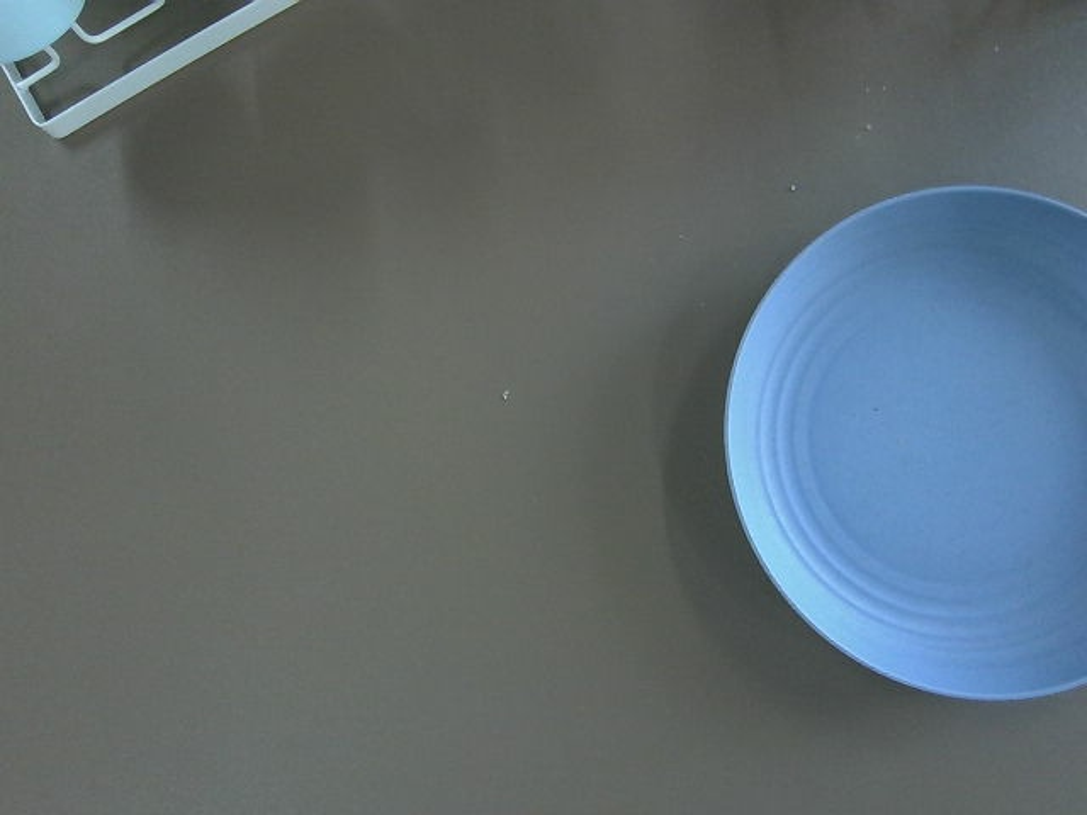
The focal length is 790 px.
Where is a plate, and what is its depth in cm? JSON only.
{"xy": [926, 442], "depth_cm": 36.7}
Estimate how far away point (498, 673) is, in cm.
36.3
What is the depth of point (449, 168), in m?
0.39
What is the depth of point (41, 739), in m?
0.36
